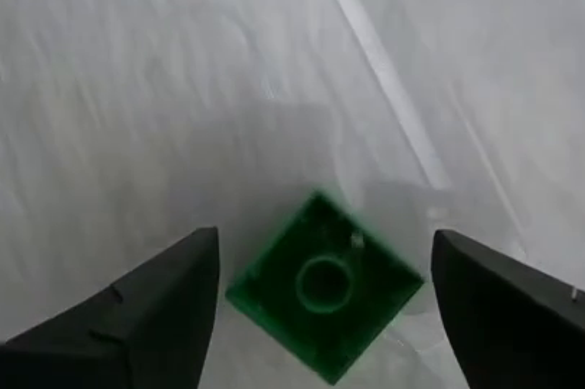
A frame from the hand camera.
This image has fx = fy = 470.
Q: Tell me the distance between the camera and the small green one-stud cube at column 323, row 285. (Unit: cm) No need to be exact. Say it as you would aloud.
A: Eleven centimetres
